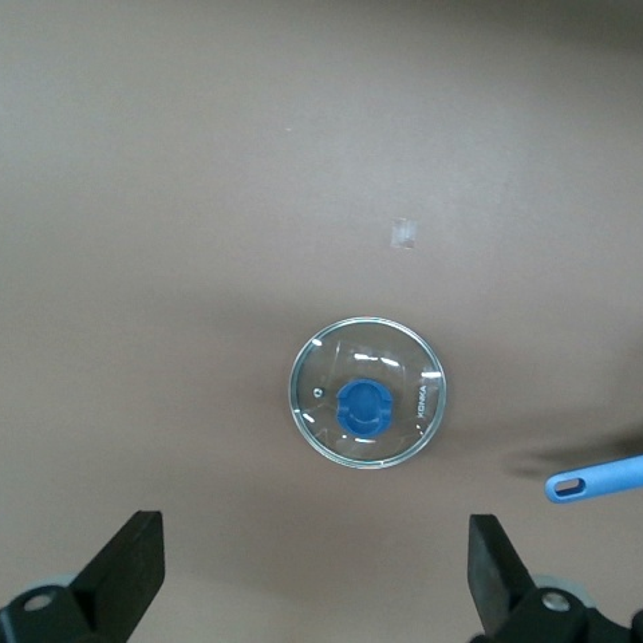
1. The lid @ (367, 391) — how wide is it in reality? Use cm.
Approximately 16.9 cm
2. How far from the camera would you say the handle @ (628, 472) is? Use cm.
Approximately 46.8 cm
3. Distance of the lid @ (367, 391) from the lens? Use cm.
Approximately 51.4 cm
